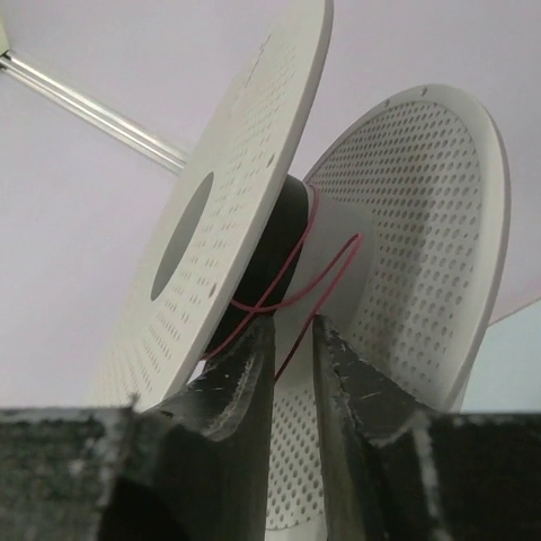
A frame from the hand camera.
Measured at the fingertips, my distance to the white perforated spool @ column 411, row 166 is 68 millimetres.
